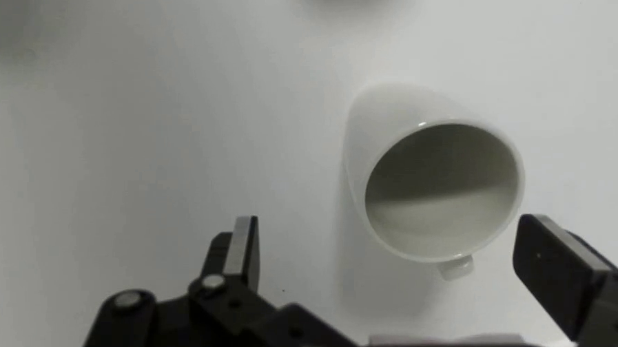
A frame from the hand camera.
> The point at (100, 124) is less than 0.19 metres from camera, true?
No.
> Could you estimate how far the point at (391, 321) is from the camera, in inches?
14.4 inches.
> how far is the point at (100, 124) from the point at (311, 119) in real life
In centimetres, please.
12.7 centimetres.
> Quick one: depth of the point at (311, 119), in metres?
0.290 metres.
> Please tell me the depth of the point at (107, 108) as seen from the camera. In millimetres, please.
275 millimetres.
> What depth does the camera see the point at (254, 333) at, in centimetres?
9.0 centimetres.
